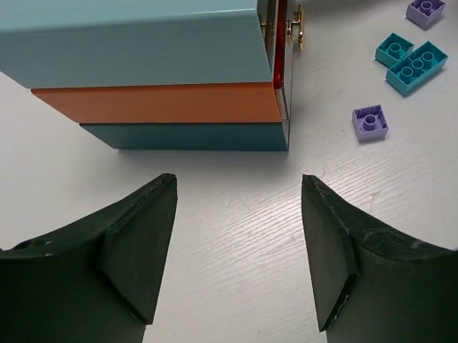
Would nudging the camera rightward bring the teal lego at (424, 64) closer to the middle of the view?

yes

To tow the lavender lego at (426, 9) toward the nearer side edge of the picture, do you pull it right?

yes

